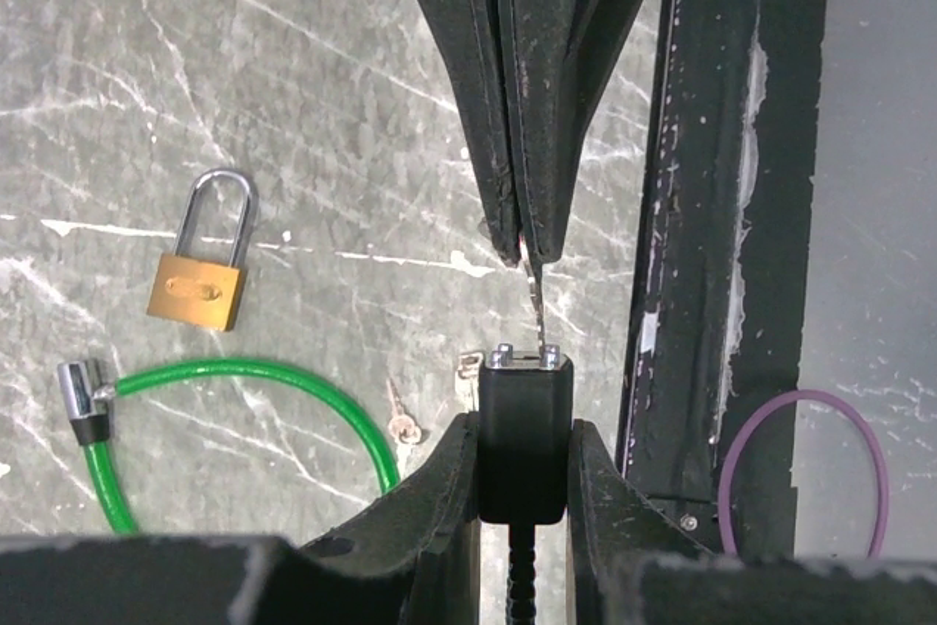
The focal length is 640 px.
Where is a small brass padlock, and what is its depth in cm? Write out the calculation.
Position in the image: (196, 294)
Opposite edges: (189, 322), (223, 168)
Apparent size = √((223 - 189)² + (322 - 168)²) = 158 px
Physical size ≈ 11.6 cm
Distance from the camera = focal length × physical size / apparent size = 640 × 11.6 / 158 = 47.0 cm
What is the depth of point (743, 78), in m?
0.48
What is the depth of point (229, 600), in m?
0.03
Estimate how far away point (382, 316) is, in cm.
46.1
